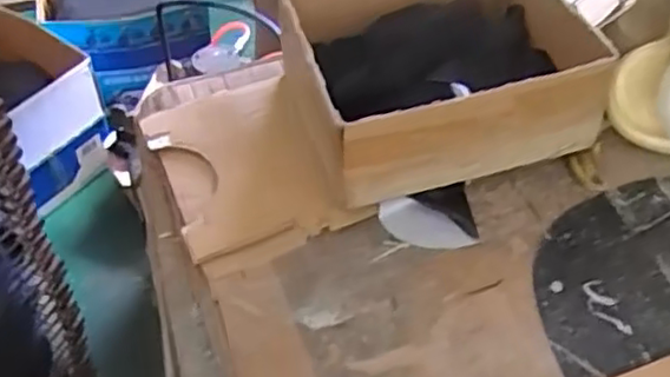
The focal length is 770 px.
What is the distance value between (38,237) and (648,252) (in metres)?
0.759

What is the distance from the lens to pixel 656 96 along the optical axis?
36.76 inches

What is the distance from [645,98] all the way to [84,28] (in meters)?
1.419

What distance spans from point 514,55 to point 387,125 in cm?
27.9

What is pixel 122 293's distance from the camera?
1.795 metres

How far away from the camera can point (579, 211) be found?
91.2 centimetres

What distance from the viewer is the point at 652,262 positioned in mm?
866

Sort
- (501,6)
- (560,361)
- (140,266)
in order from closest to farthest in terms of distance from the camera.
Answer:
(560,361) → (501,6) → (140,266)

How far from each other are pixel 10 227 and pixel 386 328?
1.675 feet

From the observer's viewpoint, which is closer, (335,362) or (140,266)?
(335,362)

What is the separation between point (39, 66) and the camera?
2048 mm

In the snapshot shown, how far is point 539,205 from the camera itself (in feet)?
2.985

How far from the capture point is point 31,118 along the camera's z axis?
166.9cm

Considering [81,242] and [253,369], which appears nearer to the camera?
[253,369]

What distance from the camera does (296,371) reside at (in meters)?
0.811

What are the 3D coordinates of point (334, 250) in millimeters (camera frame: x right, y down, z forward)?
(-1, 70, 872)

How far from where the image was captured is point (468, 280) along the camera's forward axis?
84.7 cm

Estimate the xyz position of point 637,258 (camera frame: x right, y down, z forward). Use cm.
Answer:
(33.8, 7.8, 87.1)

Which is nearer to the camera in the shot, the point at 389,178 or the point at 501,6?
the point at 389,178

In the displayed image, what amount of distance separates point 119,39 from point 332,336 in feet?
4.513

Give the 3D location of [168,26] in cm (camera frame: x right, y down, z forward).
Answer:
(-45.1, -43.8, 203.8)

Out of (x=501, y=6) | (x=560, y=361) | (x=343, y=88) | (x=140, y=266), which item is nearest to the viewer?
(x=560, y=361)

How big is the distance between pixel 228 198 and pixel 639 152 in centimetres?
51.6
